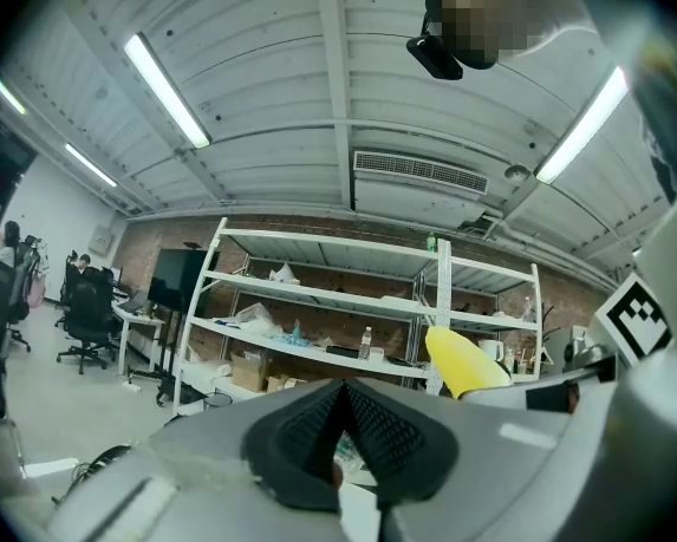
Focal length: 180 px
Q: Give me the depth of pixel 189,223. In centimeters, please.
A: 236.5 cm
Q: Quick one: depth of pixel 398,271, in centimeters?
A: 163.3 cm
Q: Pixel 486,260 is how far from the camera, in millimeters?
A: 1785 mm
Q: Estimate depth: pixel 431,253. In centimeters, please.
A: 120.0 cm
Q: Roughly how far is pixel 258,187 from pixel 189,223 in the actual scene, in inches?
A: 53.6 in
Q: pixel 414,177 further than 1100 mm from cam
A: Yes
